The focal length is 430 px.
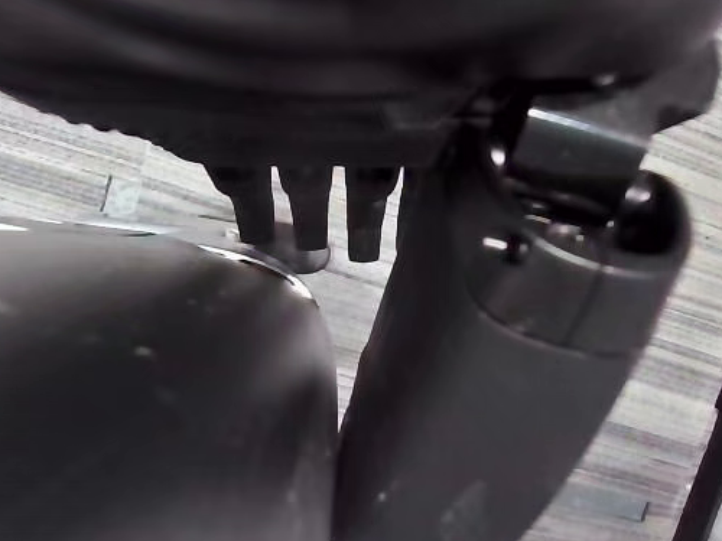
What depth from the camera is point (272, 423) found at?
7.0 centimetres

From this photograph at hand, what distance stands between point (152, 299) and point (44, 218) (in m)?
0.618

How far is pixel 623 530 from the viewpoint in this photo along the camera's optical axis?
0.818 metres

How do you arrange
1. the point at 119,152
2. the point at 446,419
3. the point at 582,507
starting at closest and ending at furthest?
the point at 446,419
the point at 119,152
the point at 582,507

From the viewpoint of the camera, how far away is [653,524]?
2.707 feet

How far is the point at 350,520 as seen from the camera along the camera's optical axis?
0.089 metres

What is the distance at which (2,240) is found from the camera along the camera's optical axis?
92mm

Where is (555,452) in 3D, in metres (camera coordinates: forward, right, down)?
(0.068, 0.031, 0.029)

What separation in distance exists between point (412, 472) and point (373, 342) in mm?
24

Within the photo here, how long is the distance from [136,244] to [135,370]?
2.62 inches

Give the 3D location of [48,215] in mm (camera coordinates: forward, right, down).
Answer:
(574, -406, -72)

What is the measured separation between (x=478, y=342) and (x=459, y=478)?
1.22 inches

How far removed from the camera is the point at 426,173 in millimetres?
61

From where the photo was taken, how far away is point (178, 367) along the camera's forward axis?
7.1 centimetres

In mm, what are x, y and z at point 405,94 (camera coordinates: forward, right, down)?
(47, 5, -19)

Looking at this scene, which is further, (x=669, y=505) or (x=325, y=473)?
(x=669, y=505)

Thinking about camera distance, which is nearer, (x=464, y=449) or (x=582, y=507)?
(x=464, y=449)

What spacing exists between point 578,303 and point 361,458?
51 millimetres

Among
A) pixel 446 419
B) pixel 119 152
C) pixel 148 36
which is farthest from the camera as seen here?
pixel 119 152

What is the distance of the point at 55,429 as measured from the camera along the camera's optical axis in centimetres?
5.2

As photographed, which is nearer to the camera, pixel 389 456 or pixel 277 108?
pixel 277 108

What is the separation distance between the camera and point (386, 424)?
7.4cm

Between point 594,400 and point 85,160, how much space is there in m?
0.663
